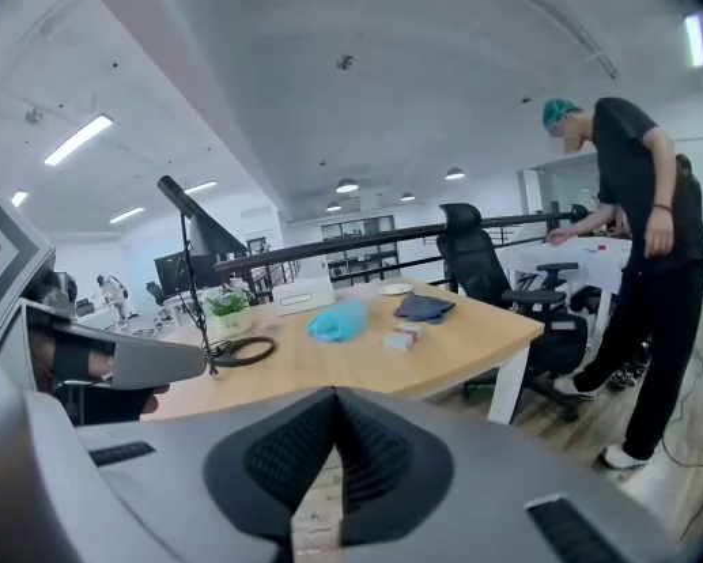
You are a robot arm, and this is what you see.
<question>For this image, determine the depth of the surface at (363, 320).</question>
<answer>Close to 58 cm.</answer>
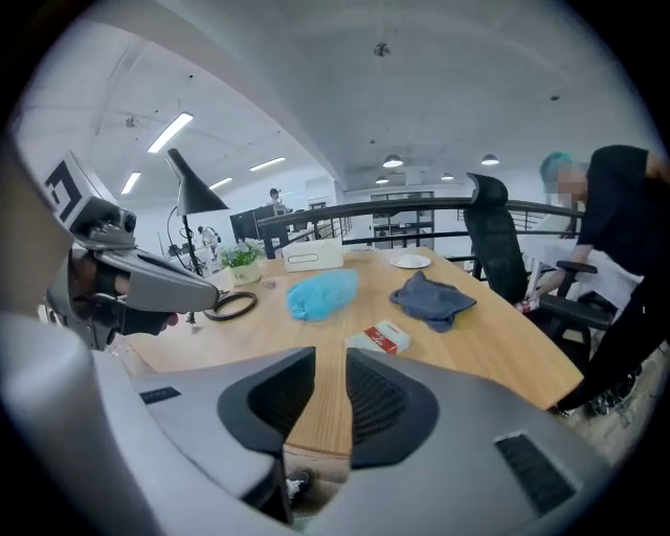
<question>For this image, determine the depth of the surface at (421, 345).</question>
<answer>Close to 22 cm.</answer>
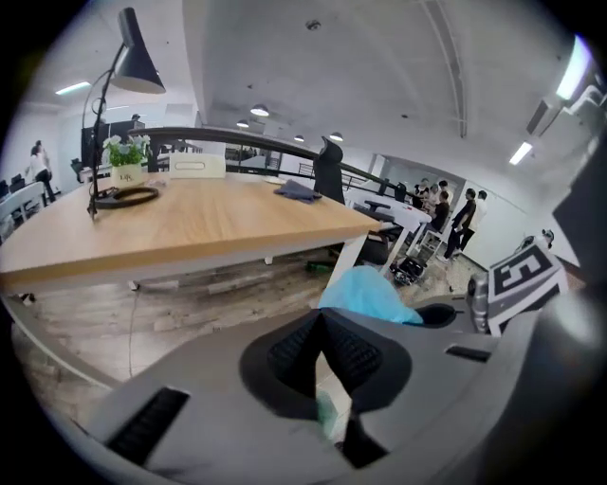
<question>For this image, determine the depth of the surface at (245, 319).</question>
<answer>Close to 74 cm.</answer>
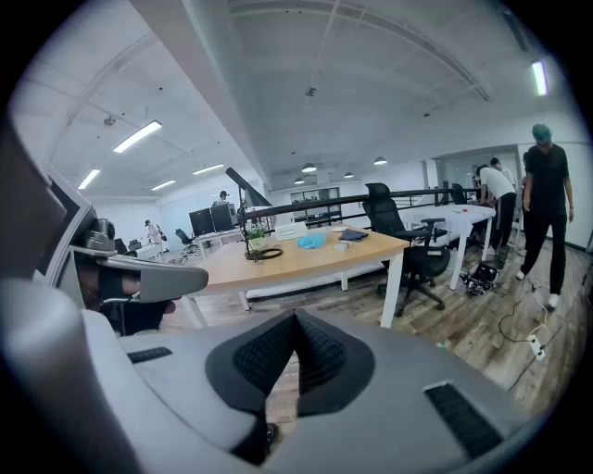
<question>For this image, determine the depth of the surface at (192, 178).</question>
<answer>Close to 438 cm.</answer>
